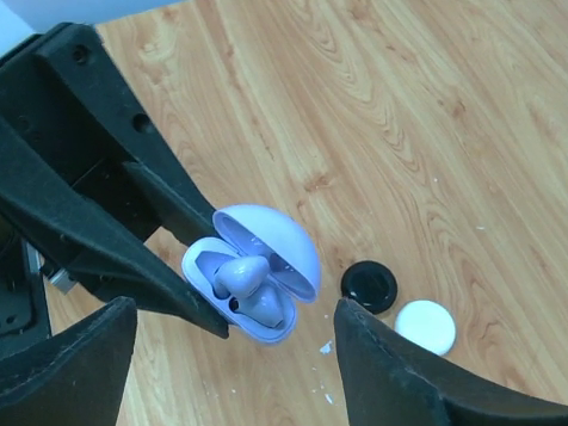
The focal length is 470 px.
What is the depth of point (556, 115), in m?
0.496
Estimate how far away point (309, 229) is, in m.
0.449
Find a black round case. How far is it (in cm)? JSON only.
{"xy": [368, 285], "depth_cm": 40.2}
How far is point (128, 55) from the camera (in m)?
0.562
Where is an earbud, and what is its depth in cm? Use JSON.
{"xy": [241, 277], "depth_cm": 15.6}
